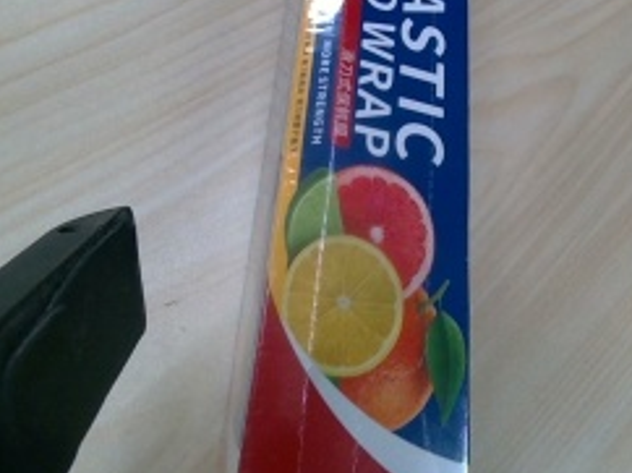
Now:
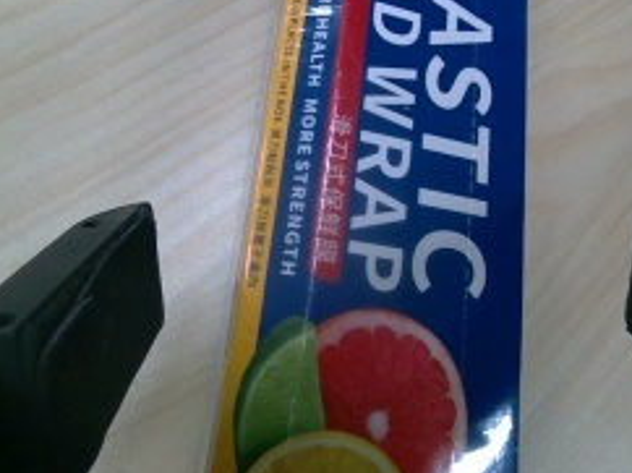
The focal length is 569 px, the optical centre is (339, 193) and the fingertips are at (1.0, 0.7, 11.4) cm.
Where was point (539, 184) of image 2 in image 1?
[487, 136]
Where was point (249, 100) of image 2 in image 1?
[269, 69]
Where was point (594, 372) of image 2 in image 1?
[533, 271]
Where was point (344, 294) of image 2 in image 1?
[353, 155]
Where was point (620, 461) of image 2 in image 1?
[553, 336]
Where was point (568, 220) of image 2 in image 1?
[509, 162]
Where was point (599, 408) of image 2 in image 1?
[537, 296]
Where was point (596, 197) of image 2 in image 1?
[531, 147]
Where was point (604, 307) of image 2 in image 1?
[539, 223]
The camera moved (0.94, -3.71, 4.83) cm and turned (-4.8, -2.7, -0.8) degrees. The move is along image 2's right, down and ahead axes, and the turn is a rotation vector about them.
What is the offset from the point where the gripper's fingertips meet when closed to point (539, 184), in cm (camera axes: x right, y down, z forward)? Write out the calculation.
Same point in image 1: (487, 136)
Lens distortion: small
With the camera's turn undone = (487, 136) rotated by (4.8, 2.7, 0.8) degrees = (519, 89)
Disparity in y = 89 - 184 = -95 px
Pixels from centre = 89 - 193 = -104 px
Depth = (focal length × move down - pixels from centre × move ahead) / disparity = (569 × (-3.71) - (-104) × 4.83) / (-95) = (-2110.99 - (-502.32)) / (-95) = -1608.67 / (-95) = 16.9 cm
Right of the camera = (x - centre x) × depth / focal length = (539 - 339) × 16.9 / 569 = 5.9 cm
Down from the camera = (y - centre y) × depth / focal length = (184 - 193) × 16.9 / 569 = -0.3 cm
Offset = (right, down, depth) - fingertips = (5.9, -0.3, 16.9) - (1.0, 0.7, 11.4) = (4.9, -1.0, 5.5) cm
Between the fingers? no
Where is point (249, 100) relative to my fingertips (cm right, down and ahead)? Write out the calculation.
Same point in image 1: (269, 69)
Lens distortion: small
With the camera's turn undone = (269, 69) rotated by (4.8, 2.7, 0.8) degrees = (297, 18)
Disparity in y = 18 - 100 = -82 px
Pixels from centre = 18 - 193 = -175 px
Depth = (focal length × move down - pixels from centre × move ahead) / disparity = (569 × (-3.71) - (-175) × 4.83) / (-82) = (-2110.99 - (-845.25)) / (-82) = -1265.74 / (-82) = 15.4 cm
Right of the camera = (x - centre x) × depth / focal length = (249 - 339) × 15.4 / 569 = -2.4 cm
Down from the camera = (y - centre y) × depth / focal length = (100 - 193) × 15.4 / 569 = -2.5 cm
Offset = (right, down, depth) - fingertips = (-2.4, -2.5, 15.4) - (1.0, 0.7, 11.4) = (-3.4, -3.2, 4.0) cm
Between the fingers? no
